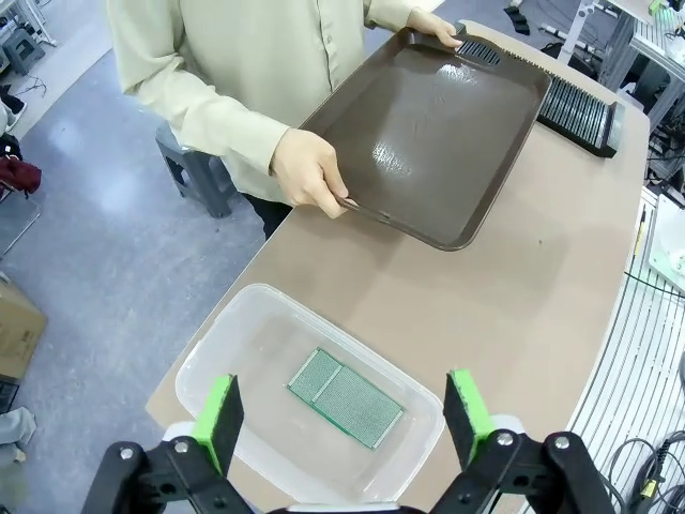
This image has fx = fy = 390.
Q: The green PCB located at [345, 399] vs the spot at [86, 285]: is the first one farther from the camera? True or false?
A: False.
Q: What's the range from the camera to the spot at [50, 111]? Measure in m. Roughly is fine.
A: 2.12 m.
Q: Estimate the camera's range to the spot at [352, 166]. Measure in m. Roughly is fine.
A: 0.51 m.
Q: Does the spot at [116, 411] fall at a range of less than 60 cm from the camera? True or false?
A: False.
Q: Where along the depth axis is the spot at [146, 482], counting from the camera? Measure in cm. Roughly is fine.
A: 9 cm.
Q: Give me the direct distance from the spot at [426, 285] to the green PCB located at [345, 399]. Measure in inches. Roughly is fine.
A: 9 in.
